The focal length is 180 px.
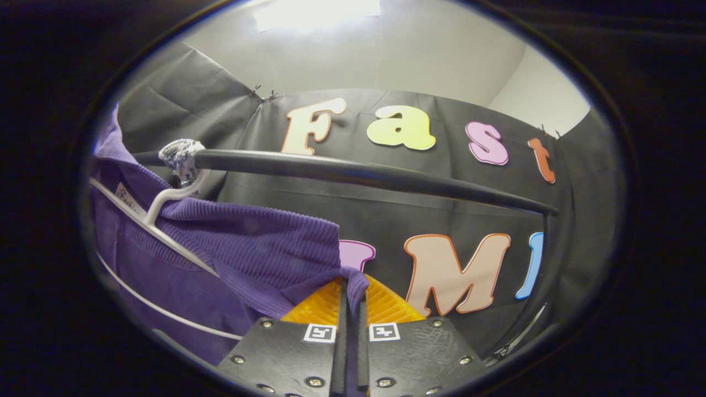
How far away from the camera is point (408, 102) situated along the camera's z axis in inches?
24.59

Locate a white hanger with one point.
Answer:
[154,210]

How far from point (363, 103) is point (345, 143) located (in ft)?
0.896

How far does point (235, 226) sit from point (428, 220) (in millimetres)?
433

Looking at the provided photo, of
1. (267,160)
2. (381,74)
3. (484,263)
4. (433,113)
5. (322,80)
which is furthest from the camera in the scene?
(322,80)

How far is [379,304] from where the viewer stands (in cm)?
8.8

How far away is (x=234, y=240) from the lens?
0.117 meters

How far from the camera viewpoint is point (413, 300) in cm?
38.2

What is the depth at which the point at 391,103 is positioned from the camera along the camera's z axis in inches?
24.68

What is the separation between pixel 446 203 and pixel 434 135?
291 millimetres

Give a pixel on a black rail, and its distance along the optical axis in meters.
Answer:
(353, 172), 0.120 meters

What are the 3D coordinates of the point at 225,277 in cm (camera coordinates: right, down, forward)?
(-11.1, 7.3, 10.9)

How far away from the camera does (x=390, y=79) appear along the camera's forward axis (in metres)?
0.693

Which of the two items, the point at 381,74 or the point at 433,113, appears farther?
the point at 381,74

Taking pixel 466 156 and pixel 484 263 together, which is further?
pixel 466 156

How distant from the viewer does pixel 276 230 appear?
125mm

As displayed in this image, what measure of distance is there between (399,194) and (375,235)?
0.143 meters

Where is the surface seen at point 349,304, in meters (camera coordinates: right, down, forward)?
(-0.003, 0.073, 0.094)

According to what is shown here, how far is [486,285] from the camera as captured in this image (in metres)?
0.357
